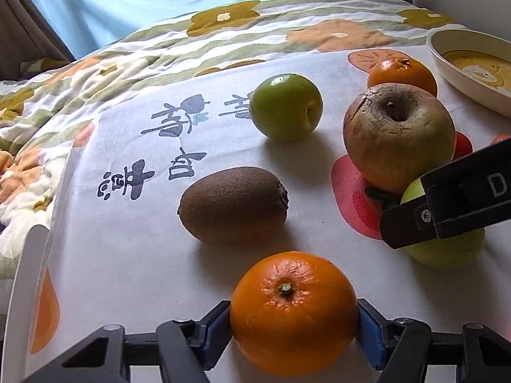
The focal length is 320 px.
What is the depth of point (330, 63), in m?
0.33
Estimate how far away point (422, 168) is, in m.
0.17
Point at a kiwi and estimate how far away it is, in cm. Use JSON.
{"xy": [240, 204], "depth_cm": 17.7}
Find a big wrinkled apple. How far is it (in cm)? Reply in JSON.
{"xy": [399, 132], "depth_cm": 16.8}
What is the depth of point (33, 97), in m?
0.76
